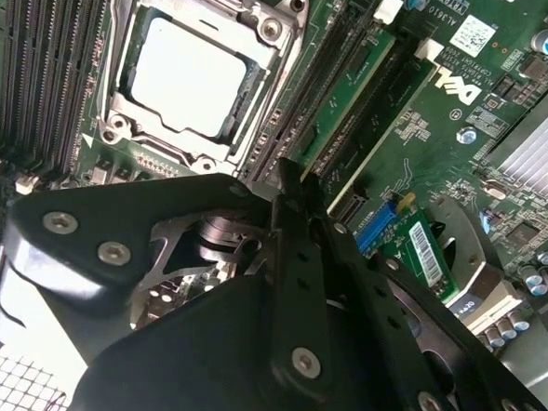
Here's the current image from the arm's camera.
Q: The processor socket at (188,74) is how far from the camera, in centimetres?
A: approximately 15.6 cm
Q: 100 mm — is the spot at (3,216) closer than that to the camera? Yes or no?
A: no
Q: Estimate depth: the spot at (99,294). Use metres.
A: approximately 0.068 m
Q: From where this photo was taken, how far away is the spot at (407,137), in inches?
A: approximately 6.7 in
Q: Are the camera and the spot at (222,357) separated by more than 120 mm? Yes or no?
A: no
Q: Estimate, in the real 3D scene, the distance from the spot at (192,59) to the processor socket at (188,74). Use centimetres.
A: approximately 0.7 cm
